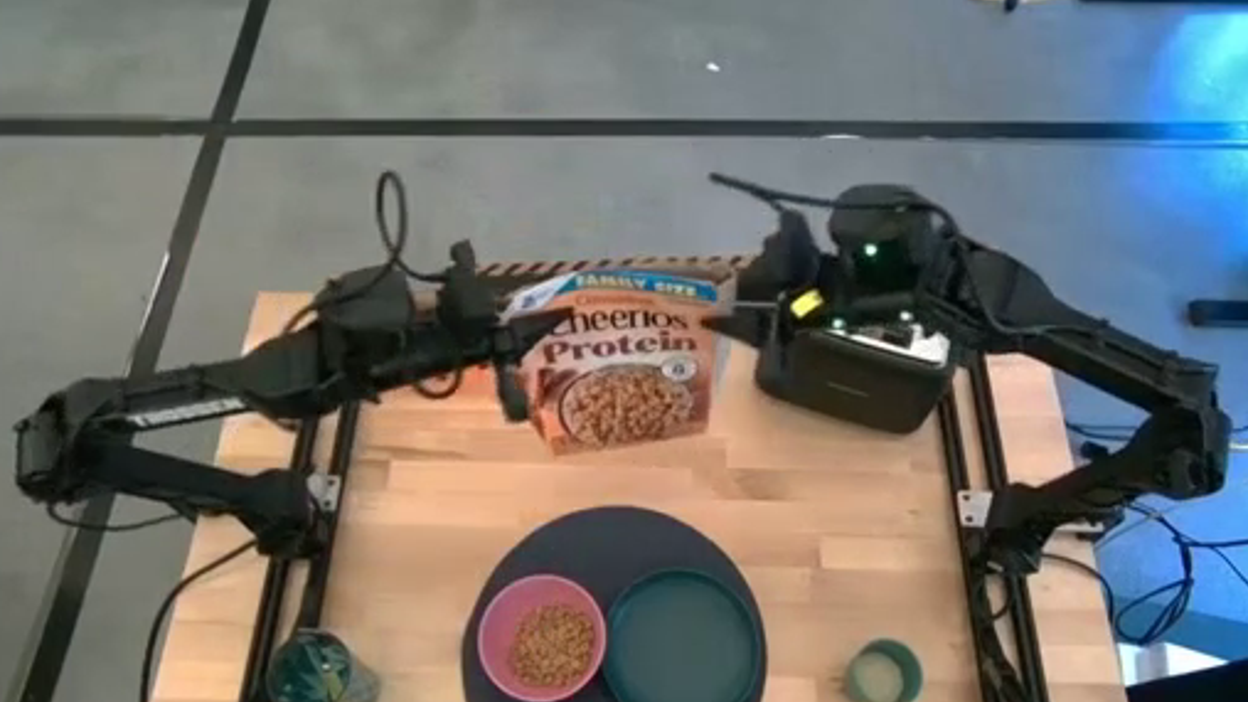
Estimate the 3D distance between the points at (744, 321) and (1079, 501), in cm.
41.1
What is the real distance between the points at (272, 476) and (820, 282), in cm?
65.6
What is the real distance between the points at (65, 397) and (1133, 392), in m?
0.91
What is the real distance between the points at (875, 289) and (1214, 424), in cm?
32.3
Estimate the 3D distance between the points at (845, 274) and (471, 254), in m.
0.35
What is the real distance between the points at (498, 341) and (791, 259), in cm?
27.6
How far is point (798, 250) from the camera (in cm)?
65.8
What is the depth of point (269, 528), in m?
0.91
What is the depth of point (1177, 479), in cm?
67.7
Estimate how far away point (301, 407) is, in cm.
69.7
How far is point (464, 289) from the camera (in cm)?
68.0
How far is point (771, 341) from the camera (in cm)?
68.3
